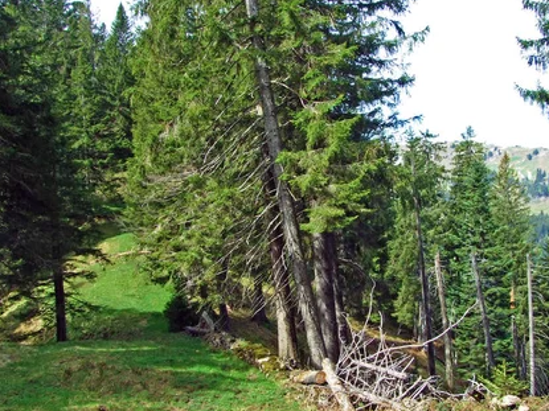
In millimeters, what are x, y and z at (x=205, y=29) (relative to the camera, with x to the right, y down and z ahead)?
(-1791, -4631, 14536)

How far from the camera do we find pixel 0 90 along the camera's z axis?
20.3m

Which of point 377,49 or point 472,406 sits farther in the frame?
point 377,49

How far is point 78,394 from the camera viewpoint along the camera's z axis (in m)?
13.0

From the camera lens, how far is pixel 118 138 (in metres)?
45.6

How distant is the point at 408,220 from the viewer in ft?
141

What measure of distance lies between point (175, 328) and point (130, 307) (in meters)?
6.39

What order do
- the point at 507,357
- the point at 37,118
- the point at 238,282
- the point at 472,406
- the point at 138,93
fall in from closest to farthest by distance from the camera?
the point at 472,406
the point at 238,282
the point at 37,118
the point at 138,93
the point at 507,357

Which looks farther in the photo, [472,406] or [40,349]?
[40,349]

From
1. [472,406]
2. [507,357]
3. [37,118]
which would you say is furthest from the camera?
[507,357]

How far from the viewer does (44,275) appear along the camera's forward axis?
2659 cm

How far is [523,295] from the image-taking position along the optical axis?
1618 inches

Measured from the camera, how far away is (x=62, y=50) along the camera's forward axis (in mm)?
56274

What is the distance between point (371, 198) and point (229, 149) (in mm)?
4588

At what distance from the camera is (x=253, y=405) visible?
13.2 metres

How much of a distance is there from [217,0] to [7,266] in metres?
13.4

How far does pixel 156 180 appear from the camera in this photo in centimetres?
1627

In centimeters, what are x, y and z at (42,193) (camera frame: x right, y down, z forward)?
(-891, -44, 2155)

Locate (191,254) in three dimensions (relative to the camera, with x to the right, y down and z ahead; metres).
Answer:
(-2.61, 1.55, 17.22)

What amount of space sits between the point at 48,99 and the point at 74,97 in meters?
27.4

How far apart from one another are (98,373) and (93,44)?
57.6 meters

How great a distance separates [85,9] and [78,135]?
1611 inches

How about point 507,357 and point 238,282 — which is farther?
point 507,357
